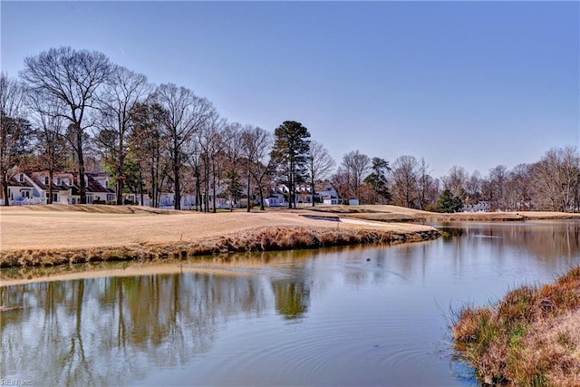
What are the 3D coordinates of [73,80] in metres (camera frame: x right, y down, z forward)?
(-18.27, -9.58, 41.72)

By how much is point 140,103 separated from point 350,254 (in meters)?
29.0

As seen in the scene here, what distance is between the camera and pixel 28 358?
367 inches

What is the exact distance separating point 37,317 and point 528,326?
11181 mm

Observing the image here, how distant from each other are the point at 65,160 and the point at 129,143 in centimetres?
607

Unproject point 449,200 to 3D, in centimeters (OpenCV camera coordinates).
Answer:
(2570, 117, 7931)

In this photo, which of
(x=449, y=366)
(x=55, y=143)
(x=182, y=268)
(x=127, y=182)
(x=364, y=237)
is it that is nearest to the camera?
(x=449, y=366)

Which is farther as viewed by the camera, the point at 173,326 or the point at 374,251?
the point at 374,251

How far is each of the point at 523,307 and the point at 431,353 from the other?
2.23m

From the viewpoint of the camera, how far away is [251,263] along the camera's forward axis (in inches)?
886

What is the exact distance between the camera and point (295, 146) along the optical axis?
7131cm

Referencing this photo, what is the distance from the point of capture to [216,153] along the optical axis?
58000 millimetres

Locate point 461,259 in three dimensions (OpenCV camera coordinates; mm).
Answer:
(8204, 3160, 23578)

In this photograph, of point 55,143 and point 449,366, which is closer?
point 449,366

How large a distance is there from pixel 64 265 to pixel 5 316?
343 inches

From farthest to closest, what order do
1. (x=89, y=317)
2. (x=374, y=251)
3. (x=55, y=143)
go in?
(x=55, y=143) > (x=374, y=251) > (x=89, y=317)

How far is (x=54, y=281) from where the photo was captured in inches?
685

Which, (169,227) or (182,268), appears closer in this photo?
(182,268)

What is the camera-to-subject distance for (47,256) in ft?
68.5

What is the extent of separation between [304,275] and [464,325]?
9.46m

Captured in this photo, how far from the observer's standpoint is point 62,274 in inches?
741

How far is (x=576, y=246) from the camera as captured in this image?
3080cm

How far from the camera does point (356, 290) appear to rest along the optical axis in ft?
51.5
